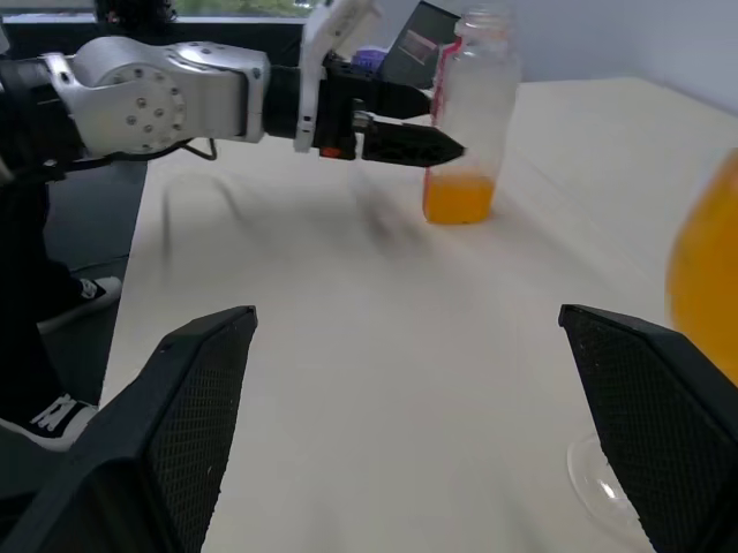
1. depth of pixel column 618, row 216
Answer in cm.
It's roughly 41.3 centimetres from the lens.
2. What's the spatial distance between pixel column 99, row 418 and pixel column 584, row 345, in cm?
The distance is about 8.9 centimetres.
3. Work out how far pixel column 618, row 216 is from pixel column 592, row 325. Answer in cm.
About 37.8 centimetres, straight-line.
